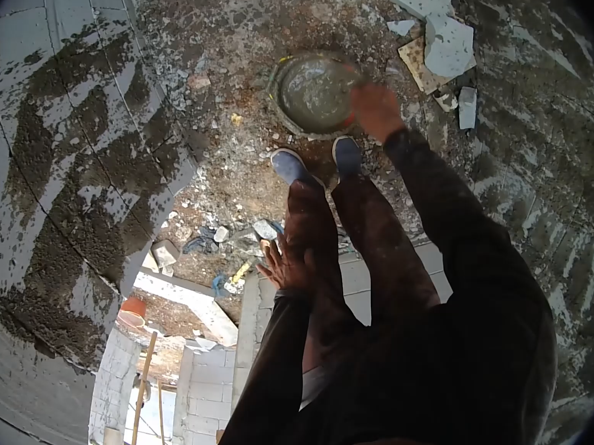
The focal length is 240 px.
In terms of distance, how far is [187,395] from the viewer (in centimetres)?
165.9

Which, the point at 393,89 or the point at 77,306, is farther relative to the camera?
the point at 393,89

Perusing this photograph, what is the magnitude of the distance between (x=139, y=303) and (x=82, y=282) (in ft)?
4.919

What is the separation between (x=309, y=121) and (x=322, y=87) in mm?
121

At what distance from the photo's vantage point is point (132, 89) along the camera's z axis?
0.512 m

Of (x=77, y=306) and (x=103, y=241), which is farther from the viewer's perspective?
(x=103, y=241)

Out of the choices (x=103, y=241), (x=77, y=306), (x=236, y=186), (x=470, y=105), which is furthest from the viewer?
(x=236, y=186)

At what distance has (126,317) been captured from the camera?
55.06 inches

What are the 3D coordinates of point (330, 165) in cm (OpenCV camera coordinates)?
(14.1, -23.6, 95.3)

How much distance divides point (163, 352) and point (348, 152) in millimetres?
3036

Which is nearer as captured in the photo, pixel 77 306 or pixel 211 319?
pixel 77 306

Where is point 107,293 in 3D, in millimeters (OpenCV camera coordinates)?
(-408, 155, 371)

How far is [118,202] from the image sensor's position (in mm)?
459

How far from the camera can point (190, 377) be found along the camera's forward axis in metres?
1.839

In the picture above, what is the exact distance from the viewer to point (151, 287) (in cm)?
129.9

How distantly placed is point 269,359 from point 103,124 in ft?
2.152

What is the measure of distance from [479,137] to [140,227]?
135.9 centimetres

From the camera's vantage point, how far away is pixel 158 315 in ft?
5.416

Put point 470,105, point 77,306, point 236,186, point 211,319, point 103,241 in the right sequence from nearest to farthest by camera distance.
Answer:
1. point 77,306
2. point 103,241
3. point 470,105
4. point 236,186
5. point 211,319

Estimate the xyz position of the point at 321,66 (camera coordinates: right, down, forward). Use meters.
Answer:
(0.078, -0.459, 0.583)

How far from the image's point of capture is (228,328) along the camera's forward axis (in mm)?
1659

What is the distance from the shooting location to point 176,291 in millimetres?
1323

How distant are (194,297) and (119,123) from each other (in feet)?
3.936
